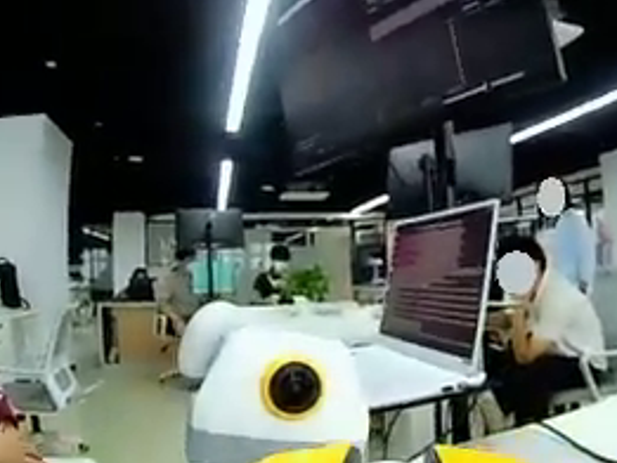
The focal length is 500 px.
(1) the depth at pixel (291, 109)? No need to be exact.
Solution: 98 centimeters
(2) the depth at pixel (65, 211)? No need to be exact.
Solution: 453 centimeters
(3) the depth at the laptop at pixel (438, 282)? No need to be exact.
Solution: 75 centimeters
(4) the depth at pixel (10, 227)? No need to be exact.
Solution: 378 centimeters
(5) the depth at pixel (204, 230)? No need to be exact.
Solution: 421 centimeters
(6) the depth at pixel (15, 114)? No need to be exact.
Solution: 408 centimeters
